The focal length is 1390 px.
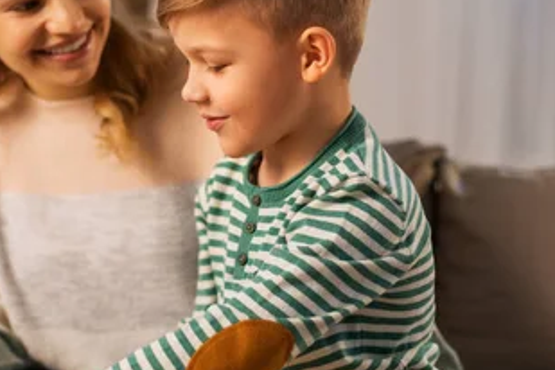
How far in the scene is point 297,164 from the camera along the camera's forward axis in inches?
57.9

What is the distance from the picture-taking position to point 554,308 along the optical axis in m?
2.09

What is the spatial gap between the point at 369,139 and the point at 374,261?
0.16m

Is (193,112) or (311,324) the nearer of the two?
(311,324)

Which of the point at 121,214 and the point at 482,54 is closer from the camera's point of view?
the point at 121,214

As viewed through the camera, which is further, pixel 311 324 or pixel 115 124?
pixel 115 124

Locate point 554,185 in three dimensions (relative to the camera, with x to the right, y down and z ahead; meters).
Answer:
(0.42, 0.00, 2.16)

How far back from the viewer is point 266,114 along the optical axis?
1397mm

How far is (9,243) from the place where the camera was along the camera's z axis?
73.6 inches

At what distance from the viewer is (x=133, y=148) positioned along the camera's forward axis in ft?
6.13

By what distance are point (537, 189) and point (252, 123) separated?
2.89 feet

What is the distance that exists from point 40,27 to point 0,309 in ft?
1.25

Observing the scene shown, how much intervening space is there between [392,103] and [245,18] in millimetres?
2431

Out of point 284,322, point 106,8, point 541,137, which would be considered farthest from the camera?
point 541,137

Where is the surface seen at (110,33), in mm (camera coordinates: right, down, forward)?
(-228, -208, 1896)

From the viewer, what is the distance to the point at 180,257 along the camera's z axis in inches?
72.2

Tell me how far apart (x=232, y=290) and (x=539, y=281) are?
0.86m

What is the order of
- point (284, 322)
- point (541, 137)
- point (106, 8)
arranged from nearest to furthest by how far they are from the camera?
point (284, 322) → point (106, 8) → point (541, 137)

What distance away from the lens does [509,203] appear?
7.07 ft

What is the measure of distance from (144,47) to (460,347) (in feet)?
2.18

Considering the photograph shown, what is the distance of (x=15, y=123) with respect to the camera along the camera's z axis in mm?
1917

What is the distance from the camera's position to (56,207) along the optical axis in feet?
6.13

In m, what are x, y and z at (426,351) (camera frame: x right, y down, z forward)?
(0.16, 0.17, 1.48)
